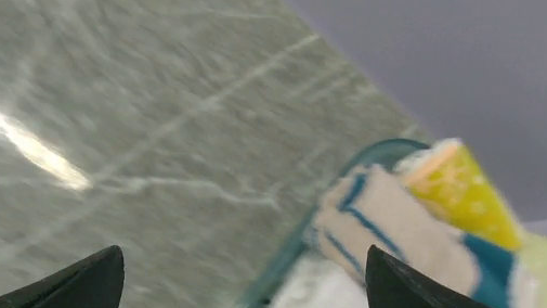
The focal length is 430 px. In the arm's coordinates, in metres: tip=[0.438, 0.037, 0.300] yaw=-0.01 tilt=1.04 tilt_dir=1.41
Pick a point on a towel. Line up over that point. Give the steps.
Towel: at (368, 209)
Going straight down, the gripper lands at: (185, 265)
Offset right in the image ~ 0.124 m
Offset up in the image ~ 0.040 m
Image right, in the arm's axes = (cos(yaw), sin(yaw)) = (cos(-0.01), sin(-0.01)) = (1.000, -0.010)
Image up, in the arm's axes = (-sin(yaw), cos(yaw)) = (0.010, 1.000)
Move = offset right * image right + offset up * image up = 0.124 * (1.000, -0.010) + 0.040 * (0.010, 1.000) = (0.124, 0.039) m
New position = tip + move = (0.438, 0.037) + (0.124, 0.039) = (0.562, 0.076) m
Length of the move = sqrt(0.124**2 + 0.039**2) = 0.130 m
Lined up before the move (within 0.02 m)? 0.130 >= 0.02, so no
